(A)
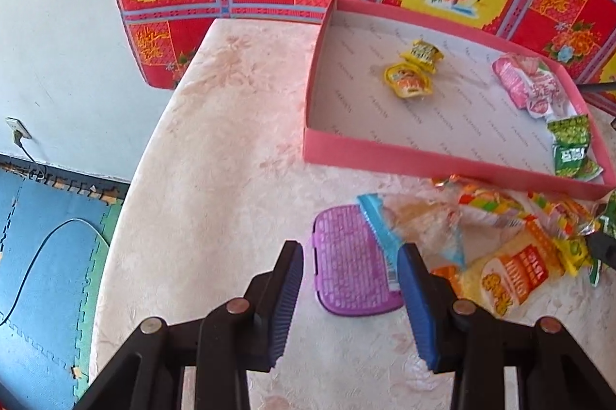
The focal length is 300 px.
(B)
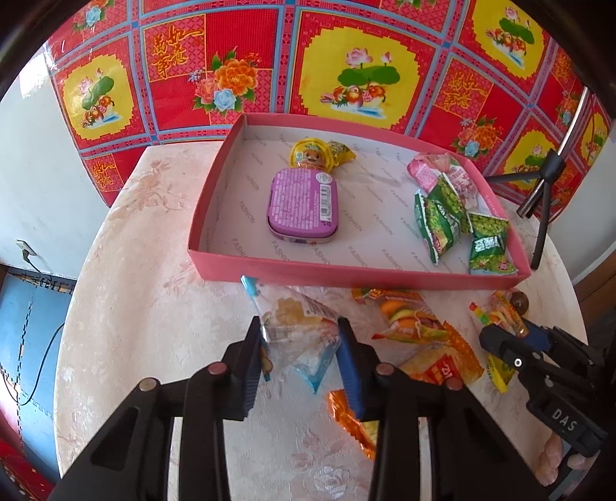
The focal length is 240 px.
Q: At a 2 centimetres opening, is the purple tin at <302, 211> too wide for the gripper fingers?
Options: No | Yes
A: Yes
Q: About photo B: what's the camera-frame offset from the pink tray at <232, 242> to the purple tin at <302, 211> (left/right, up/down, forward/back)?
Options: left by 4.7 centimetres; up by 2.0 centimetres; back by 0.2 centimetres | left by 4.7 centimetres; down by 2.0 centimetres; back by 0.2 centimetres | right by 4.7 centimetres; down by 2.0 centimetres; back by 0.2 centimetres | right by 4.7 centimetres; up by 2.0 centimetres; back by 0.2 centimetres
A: right by 4.7 centimetres; up by 2.0 centimetres; back by 0.2 centimetres
